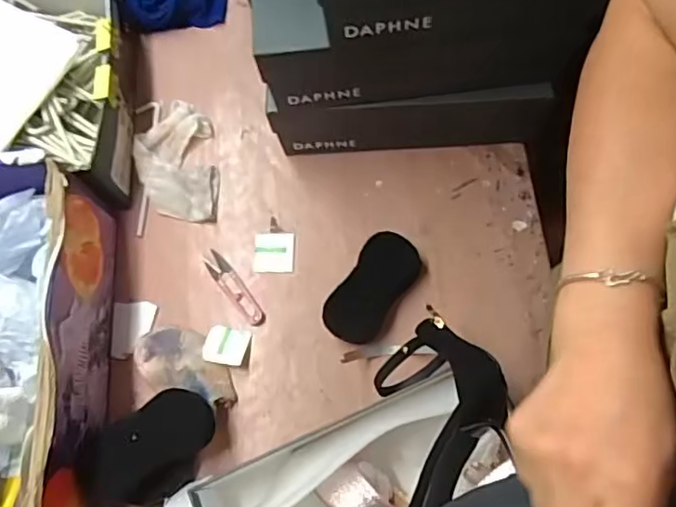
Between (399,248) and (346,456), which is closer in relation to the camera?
(346,456)

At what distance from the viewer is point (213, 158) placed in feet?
2.36

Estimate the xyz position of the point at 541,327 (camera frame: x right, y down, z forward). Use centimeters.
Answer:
(21.9, 7.9, 61.9)

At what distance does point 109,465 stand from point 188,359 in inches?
4.95

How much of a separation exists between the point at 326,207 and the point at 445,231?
0.14 m

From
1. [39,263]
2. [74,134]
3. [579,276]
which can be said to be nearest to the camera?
[579,276]

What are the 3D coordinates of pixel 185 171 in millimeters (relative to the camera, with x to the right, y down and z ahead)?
(-177, -94, 707)

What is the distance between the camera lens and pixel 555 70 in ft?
1.91

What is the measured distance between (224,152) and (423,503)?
1.524 ft

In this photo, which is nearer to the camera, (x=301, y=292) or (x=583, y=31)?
(x=583, y=31)

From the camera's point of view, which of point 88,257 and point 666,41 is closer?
point 666,41

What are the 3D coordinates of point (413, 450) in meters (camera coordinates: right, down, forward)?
(0.077, 0.200, 0.583)

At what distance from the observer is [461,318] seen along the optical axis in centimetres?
63.4

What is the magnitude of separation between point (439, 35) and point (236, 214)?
309 millimetres

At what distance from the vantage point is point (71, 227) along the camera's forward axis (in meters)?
0.60

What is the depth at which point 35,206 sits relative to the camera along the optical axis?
2.004ft

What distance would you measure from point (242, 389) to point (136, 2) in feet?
1.61

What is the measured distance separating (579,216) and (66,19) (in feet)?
2.19

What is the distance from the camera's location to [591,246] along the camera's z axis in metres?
0.32

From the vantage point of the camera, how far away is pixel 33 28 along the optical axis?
2.285ft

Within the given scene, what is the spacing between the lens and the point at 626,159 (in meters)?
0.33

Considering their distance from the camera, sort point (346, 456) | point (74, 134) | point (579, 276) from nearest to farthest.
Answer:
point (579, 276), point (346, 456), point (74, 134)

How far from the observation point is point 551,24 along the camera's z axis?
20.40 inches
